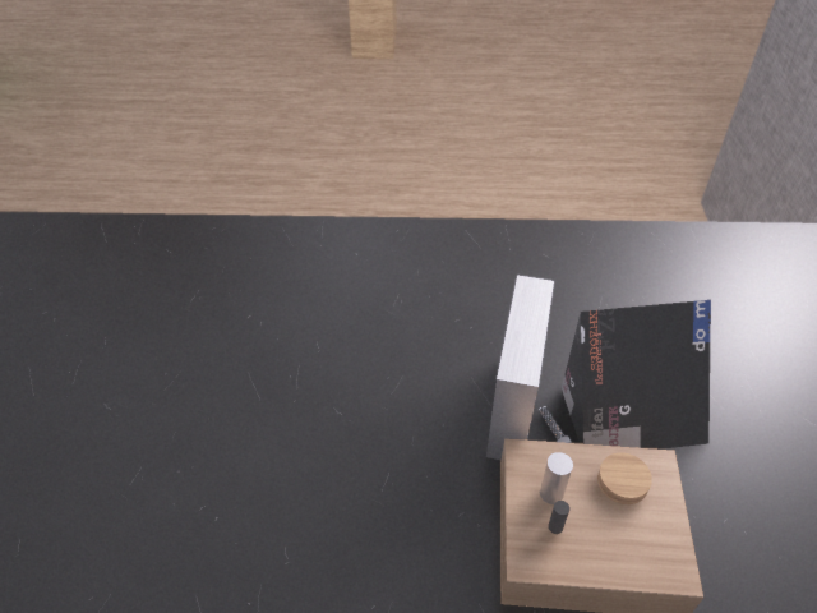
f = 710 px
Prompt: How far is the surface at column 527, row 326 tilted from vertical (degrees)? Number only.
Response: 90

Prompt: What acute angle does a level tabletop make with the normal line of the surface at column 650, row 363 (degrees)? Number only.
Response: 35

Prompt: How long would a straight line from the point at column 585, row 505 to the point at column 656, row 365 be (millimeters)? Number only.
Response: 112

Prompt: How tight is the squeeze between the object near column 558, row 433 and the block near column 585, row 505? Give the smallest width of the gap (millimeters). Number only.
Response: 14

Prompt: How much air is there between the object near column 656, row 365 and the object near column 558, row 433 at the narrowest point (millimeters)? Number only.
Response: 7

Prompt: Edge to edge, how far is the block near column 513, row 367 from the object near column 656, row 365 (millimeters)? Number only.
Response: 20

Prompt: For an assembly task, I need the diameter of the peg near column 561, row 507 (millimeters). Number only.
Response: 9

